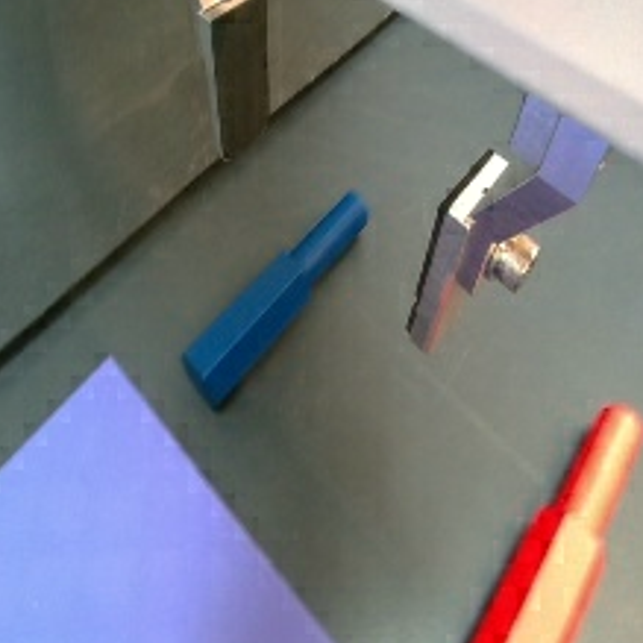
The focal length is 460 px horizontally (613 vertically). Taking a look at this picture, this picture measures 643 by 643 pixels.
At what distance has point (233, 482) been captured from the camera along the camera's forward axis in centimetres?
17.4

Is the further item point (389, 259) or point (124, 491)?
point (389, 259)

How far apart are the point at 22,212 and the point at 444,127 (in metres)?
0.221

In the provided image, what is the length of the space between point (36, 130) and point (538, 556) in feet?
0.743

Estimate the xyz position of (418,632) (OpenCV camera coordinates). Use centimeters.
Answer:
(3.2, 7.9, 15.7)

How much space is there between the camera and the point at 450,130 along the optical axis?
10.61 inches

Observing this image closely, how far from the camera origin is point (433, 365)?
0.202 m

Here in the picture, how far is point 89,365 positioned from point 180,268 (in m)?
0.052

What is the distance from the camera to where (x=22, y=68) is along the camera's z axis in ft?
0.591

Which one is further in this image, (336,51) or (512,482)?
(336,51)

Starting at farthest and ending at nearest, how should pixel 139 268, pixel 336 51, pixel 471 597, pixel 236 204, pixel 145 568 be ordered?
pixel 336 51, pixel 236 204, pixel 139 268, pixel 471 597, pixel 145 568

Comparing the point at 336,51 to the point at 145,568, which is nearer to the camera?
the point at 145,568

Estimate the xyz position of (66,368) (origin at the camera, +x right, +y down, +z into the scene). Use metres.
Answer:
(-0.108, 0.015, 0.189)

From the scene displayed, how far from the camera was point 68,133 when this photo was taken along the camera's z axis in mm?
192

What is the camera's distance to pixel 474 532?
173 millimetres

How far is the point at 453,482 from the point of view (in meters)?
0.180

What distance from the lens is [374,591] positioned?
0.531 feet

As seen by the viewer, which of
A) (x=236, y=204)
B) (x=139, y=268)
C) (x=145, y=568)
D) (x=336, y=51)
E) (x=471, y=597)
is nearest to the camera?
(x=145, y=568)

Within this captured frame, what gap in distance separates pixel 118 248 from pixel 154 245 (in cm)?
1.7

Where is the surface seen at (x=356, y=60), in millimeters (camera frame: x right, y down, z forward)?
(23, -126, 294)

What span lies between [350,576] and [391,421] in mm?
49

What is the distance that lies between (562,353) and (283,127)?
16.8cm

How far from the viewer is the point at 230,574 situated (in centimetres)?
11.0
